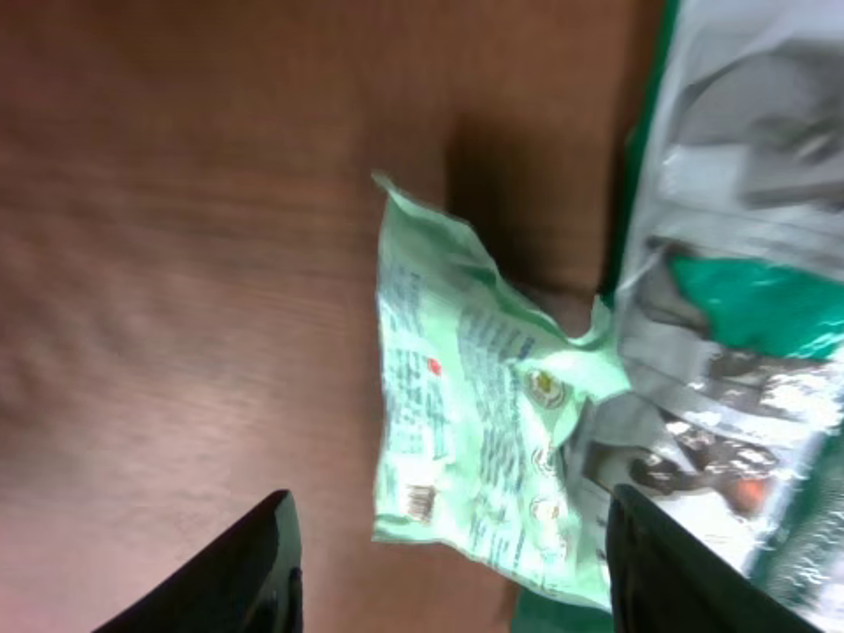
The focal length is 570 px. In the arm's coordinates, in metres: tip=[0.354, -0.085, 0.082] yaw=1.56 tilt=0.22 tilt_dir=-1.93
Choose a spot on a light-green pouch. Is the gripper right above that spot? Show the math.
Light-green pouch: at (493, 378)
Going straight down, the gripper lands at: (500, 375)
Error right in the picture ≈ -0.002 m
Error up in the picture ≈ -0.002 m
Picture right, in the arm's axes = (cos(yaw), sin(yaw)) = (cos(1.56), sin(1.56)) = (0.011, 1.000)
Picture up, in the arm's axes = (-sin(yaw), cos(yaw)) = (-1.000, 0.011)
Move = error right × picture right + error up × picture up = -0.002 × (0.011, 1.000) + (-0.002) × (-1.000, 0.011) = (0.002, -0.002) m
New position = tip + move = (0.354, -0.085) + (0.002, -0.002) = (0.356, -0.087) m
Distance to move = √(0.002² + (-0.002)²) = 0.003 m
Lined up (within 0.02 m)? 0.003 < 0.02, so yes
